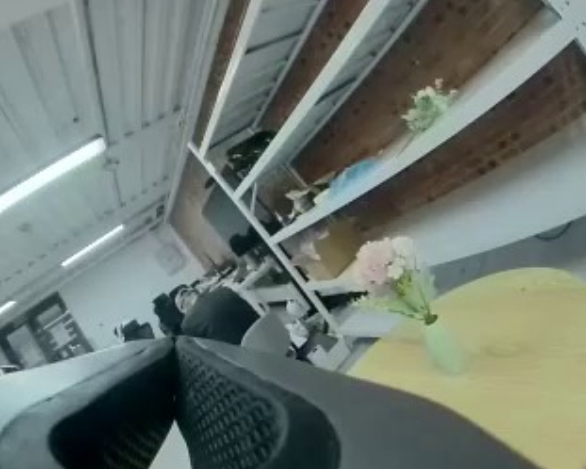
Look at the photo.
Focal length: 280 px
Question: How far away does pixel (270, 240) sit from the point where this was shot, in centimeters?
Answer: I'd say 210.8 cm.

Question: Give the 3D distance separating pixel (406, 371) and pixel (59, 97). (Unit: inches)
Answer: Close to 101.8 in.

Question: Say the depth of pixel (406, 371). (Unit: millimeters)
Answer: 649 mm from the camera.

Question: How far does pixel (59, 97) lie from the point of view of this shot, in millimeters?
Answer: 1527 mm from the camera.

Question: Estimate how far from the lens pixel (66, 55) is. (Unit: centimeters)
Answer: The camera is 130.5 cm from pixel (66, 55).

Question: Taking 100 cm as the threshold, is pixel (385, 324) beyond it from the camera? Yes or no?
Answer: yes

